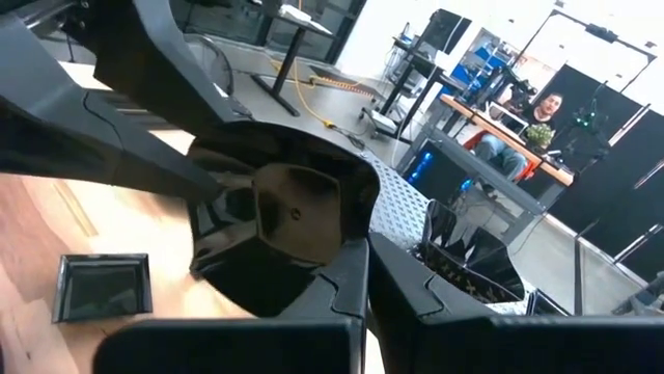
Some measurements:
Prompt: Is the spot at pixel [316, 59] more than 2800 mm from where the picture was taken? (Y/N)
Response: Y

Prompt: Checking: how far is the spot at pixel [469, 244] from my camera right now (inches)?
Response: Looks like 12.5 in.

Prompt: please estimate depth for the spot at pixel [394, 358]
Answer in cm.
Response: It's roughly 7.3 cm from the lens.

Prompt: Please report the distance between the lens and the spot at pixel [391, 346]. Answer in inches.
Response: Looks like 3.0 in.

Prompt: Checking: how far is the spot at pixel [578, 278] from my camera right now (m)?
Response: That's 3.304 m.

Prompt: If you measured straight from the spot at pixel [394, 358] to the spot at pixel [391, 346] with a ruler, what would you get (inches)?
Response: That's roughly 0.1 in.

